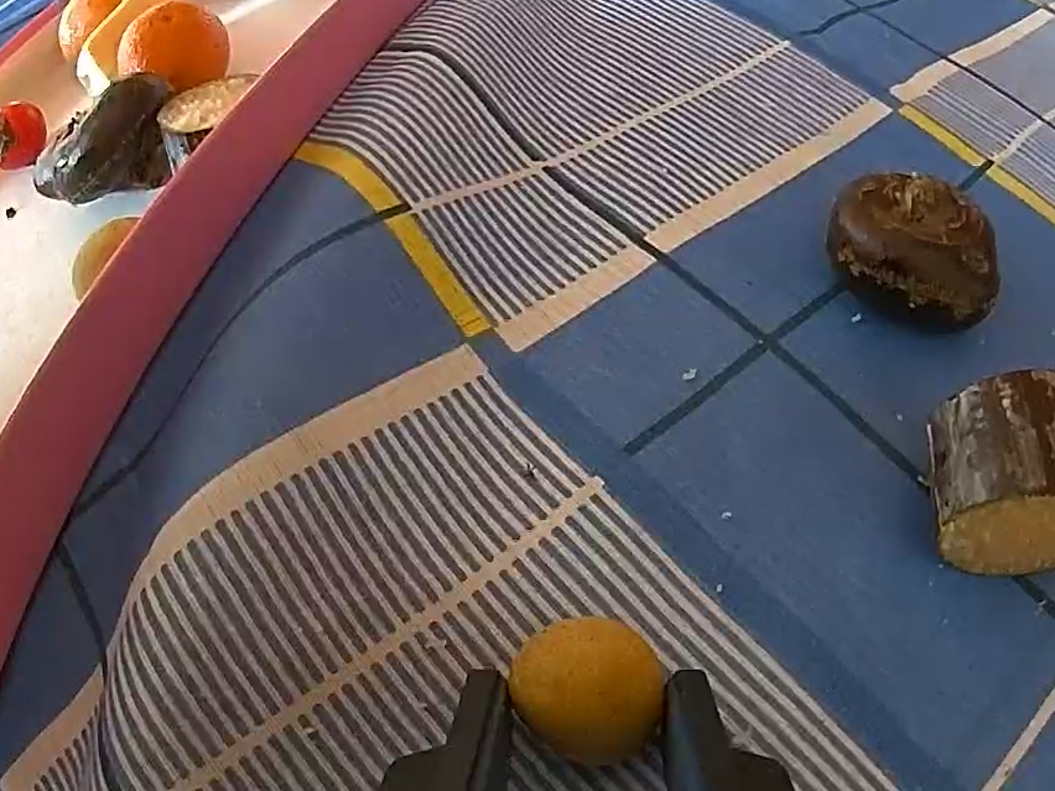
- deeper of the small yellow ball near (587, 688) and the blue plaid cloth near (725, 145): the blue plaid cloth
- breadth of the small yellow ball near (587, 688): 2.3 centimeters
